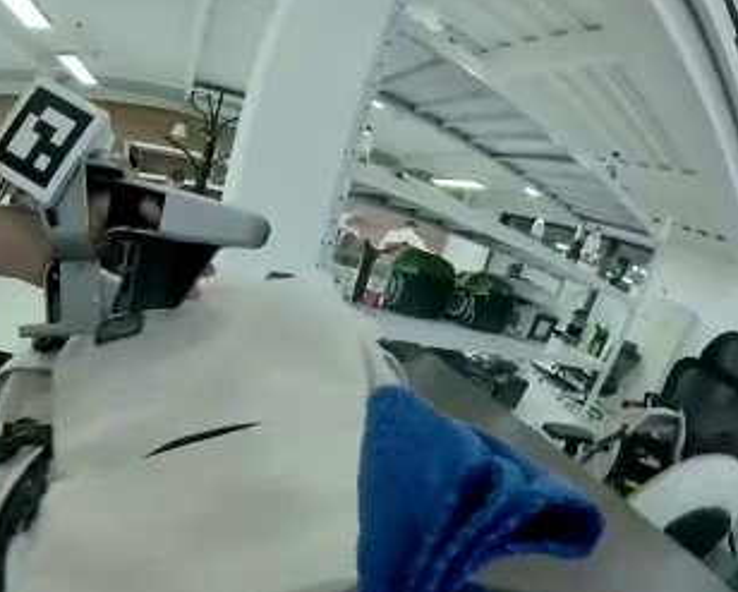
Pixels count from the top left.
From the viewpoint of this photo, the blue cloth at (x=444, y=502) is 72 millimetres away.
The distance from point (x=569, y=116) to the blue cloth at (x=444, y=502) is 3824 millimetres.
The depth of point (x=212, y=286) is 331 millimetres.
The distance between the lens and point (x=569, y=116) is 3000 millimetres.
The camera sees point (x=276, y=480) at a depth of 192 millimetres.
